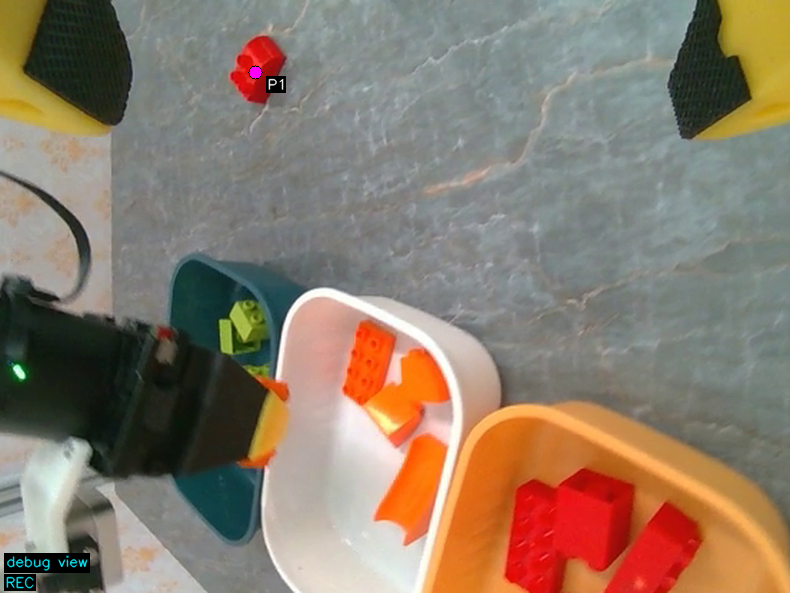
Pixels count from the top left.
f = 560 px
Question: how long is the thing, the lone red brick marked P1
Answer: Estimated 2.1 inches.

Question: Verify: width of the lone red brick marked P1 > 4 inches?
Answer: No.

